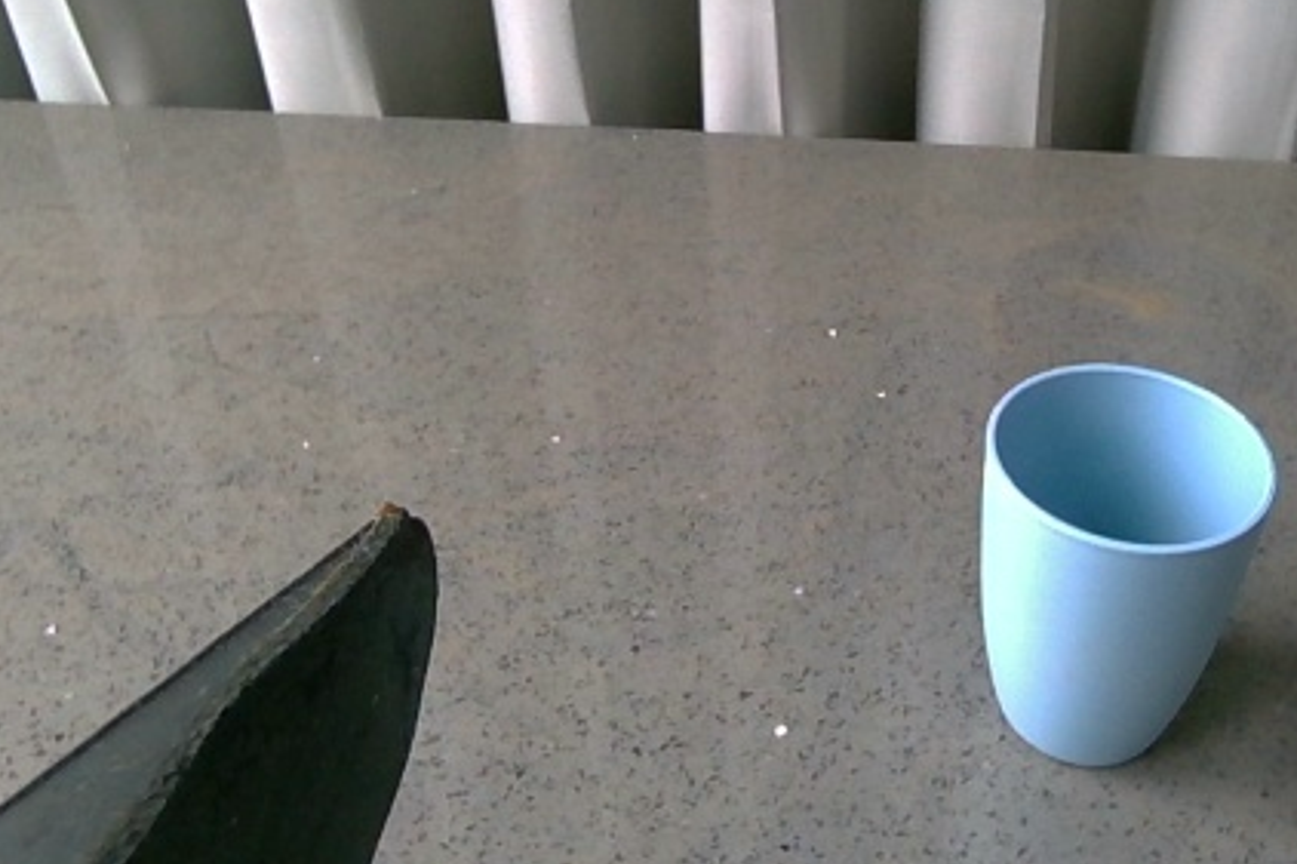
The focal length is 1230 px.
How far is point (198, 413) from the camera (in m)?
0.51
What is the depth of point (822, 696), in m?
0.39
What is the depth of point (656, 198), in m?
0.68
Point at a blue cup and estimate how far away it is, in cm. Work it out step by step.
Location: (1129, 484)
Opposite edges: (1116, 759), (1134, 366)
Size in pixels = √((1134 - 1116)² + (759 - 366)²) = 393 px
True size ≈ 11.6 cm
Distance = focal length · true size / size in pixels = 1230 · 11.6 / 393 = 36.3 cm
